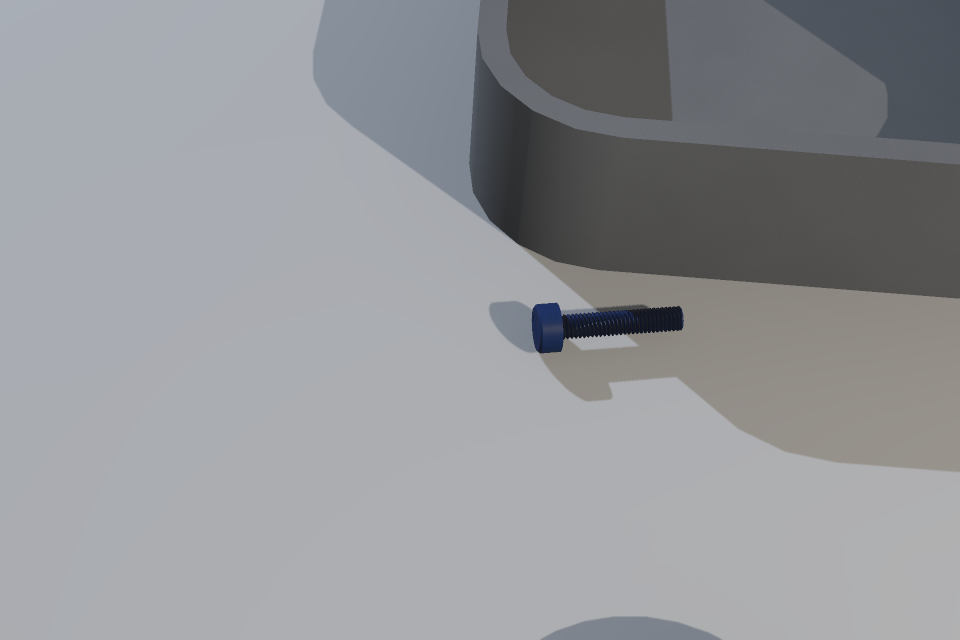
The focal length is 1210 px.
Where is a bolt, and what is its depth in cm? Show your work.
Position in the image: (598, 324)
Opposite edges: (532, 329), (683, 317)
Size in pixels = √((683 − 532)² + (329 − 317)²) = 151 px
Physical size ≈ 3.6 cm
Distance from the camera = focal length × physical size / size in pixels = 1210 × 3.6 / 151 = 28.8 cm
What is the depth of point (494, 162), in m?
0.292
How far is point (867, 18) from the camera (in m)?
0.364
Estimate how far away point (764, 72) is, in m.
0.345
